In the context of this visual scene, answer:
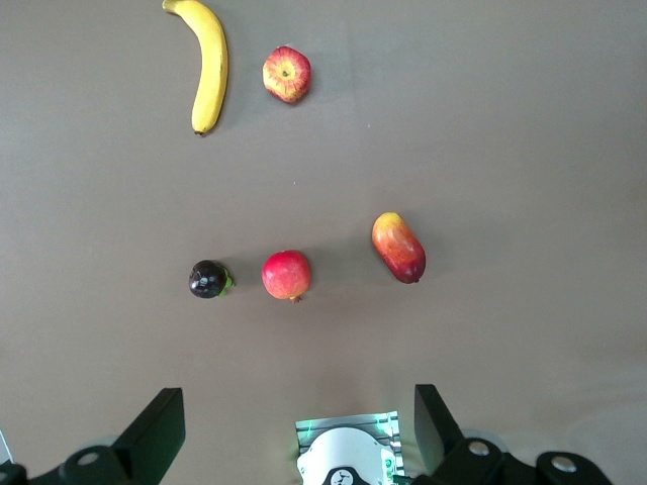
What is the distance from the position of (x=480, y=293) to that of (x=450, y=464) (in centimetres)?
62.1

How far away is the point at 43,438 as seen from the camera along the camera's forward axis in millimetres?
774

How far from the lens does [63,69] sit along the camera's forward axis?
0.598 meters

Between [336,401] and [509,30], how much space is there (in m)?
0.680

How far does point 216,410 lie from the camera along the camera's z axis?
0.748 metres

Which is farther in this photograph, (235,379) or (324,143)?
(235,379)

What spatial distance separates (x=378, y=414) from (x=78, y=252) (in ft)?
2.024

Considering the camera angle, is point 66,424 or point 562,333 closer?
point 562,333

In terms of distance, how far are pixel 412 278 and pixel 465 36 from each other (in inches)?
14.55

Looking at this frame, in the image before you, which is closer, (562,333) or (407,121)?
(407,121)

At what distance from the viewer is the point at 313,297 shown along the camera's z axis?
68.4cm

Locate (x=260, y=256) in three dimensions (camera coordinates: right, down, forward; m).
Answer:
(-0.113, 0.016, 0.667)

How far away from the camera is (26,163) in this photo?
0.636 meters

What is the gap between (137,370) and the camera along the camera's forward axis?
730 mm

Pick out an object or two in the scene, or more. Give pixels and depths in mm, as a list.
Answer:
- apple (288,74): 541 mm
- banana (209,63): 565 mm

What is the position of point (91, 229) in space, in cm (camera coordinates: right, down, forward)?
(-40.0, -2.9, 66.2)

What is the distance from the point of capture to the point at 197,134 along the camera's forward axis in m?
0.618

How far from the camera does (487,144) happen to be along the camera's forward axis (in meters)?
0.610
